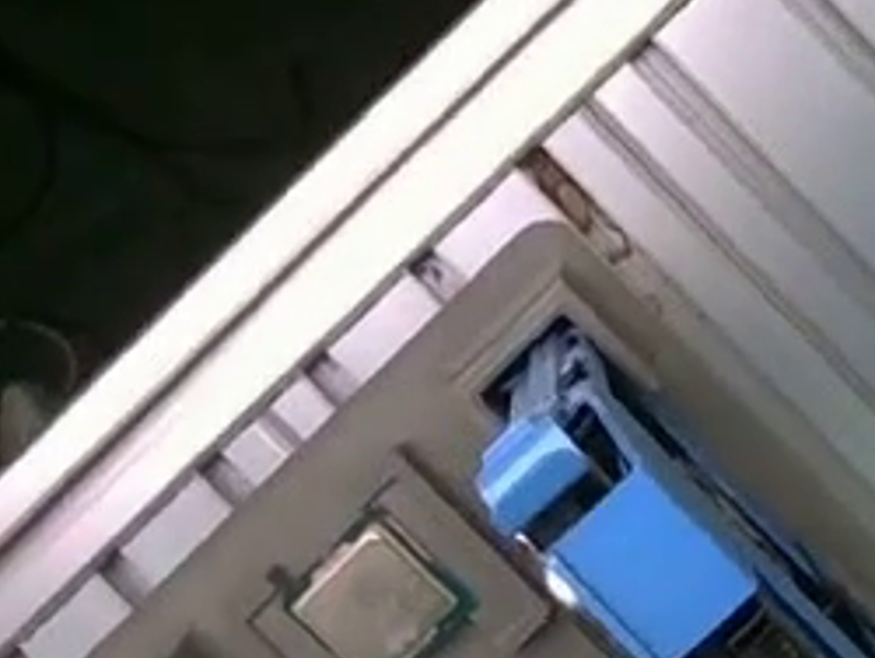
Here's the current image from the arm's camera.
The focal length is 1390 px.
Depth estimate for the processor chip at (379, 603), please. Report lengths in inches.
Close to 13.9 inches.
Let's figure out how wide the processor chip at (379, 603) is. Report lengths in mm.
I'd say 35 millimeters.
